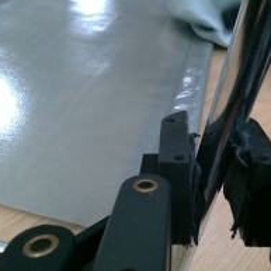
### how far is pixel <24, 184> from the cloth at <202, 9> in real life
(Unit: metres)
0.299 metres.

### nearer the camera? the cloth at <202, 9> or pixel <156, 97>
Pixel <156, 97>.

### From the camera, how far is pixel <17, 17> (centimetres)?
35.7 centimetres.

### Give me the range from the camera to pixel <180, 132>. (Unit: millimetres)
92 millimetres.

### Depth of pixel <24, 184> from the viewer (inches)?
7.4 inches.

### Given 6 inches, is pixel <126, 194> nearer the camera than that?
Yes.

